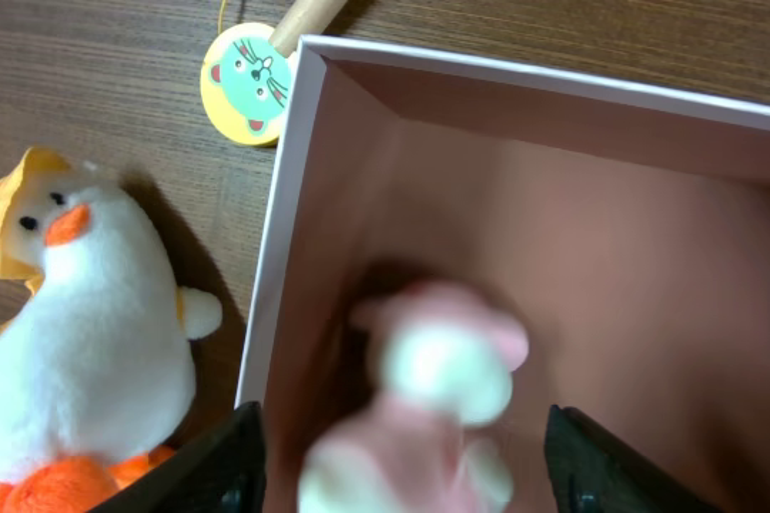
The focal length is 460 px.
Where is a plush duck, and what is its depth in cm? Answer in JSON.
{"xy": [81, 369], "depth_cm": 16.3}
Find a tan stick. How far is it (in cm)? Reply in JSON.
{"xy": [284, 37], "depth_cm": 18.8}
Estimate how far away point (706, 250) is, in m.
0.175
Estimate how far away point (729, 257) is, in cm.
17.4
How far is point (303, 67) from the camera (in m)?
0.107
